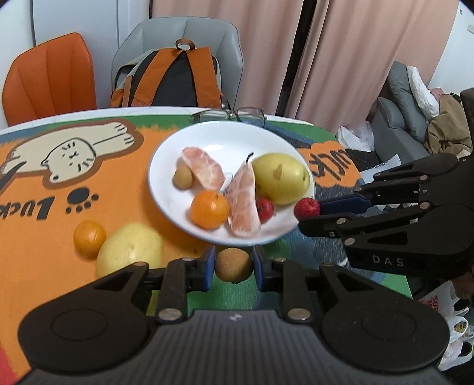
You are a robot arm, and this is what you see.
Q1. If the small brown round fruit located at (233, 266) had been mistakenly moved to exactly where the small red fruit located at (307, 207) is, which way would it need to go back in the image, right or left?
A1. left

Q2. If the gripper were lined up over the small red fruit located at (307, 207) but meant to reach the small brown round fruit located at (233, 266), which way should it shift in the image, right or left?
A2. left

